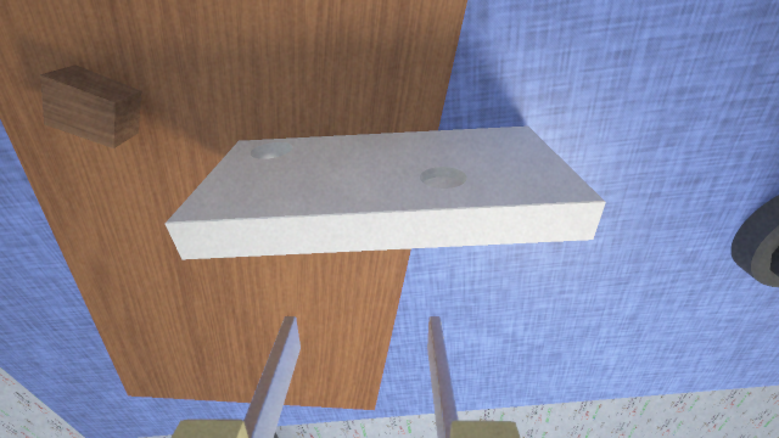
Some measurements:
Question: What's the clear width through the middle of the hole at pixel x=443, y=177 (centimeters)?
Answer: 2.3 centimeters.

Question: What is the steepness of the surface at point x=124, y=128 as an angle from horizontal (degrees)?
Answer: 90 deg.

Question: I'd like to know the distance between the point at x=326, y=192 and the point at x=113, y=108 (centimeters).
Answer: 13.1 centimeters.

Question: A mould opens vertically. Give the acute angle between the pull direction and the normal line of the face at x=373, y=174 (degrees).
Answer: 90 deg.

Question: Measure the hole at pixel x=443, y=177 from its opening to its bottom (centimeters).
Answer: 0.6 centimeters.

